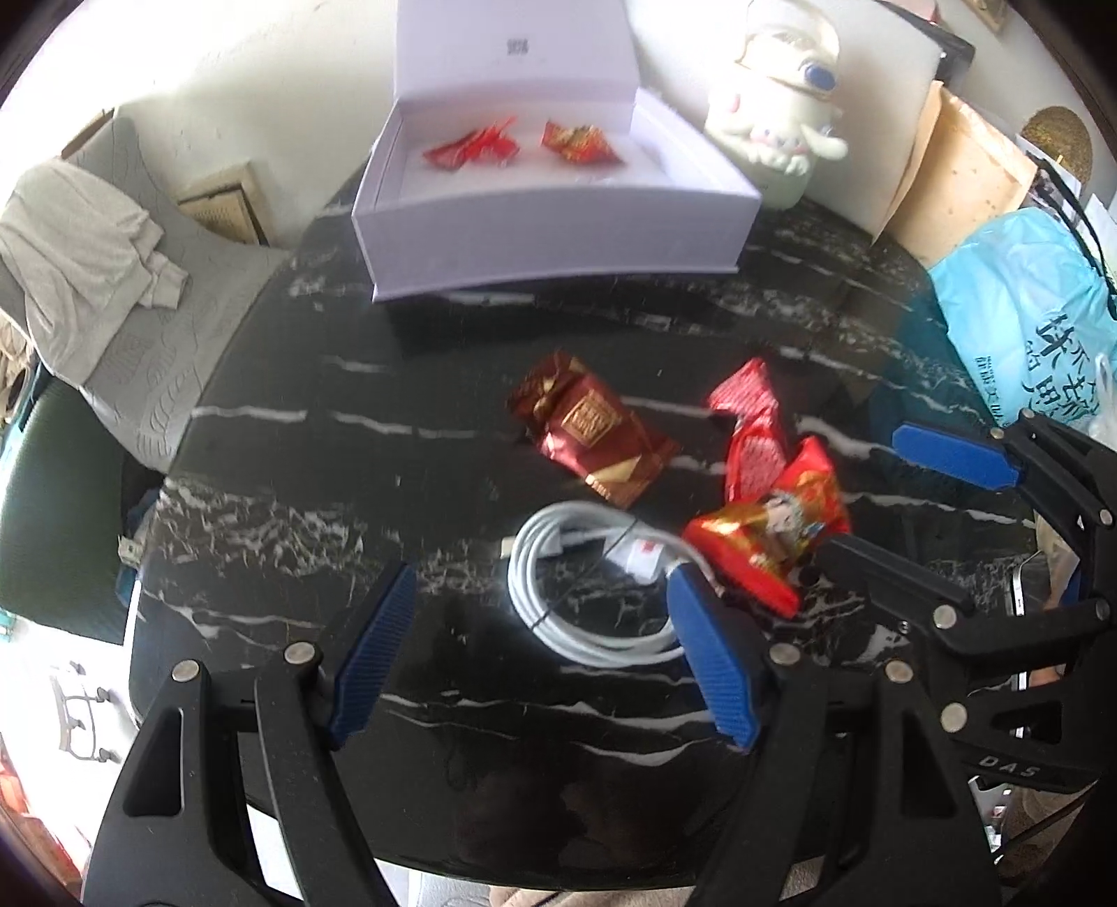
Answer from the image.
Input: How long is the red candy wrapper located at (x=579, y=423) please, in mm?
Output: approximately 67 millimetres
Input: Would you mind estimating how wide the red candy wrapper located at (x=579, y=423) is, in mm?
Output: approximately 36 millimetres
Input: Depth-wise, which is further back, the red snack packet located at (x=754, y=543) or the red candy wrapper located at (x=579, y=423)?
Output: the red candy wrapper
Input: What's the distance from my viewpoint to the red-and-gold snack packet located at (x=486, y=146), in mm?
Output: approximately 280 millimetres
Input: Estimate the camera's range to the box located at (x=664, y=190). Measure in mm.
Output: approximately 186 millimetres
